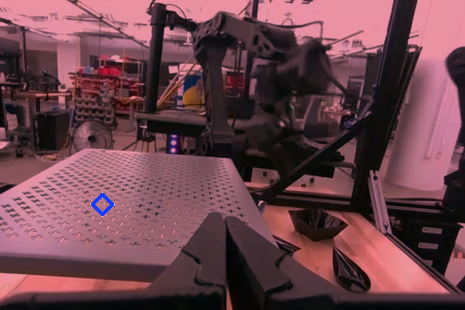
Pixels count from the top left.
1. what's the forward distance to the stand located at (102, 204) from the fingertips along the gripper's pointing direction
Approx. 135 mm.
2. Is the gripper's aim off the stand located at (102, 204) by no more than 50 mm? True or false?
False.
